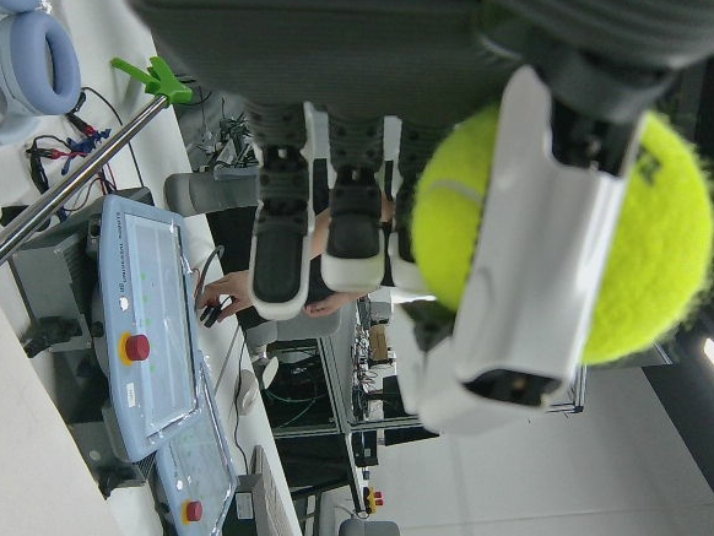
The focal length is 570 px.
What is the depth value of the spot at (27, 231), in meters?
0.47 m
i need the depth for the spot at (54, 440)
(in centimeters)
50 cm
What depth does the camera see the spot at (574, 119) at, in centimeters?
8 cm
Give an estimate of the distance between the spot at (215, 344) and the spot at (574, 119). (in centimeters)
112 cm
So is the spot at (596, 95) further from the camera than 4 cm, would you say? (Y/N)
Y
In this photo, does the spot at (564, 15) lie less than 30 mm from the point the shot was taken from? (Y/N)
N
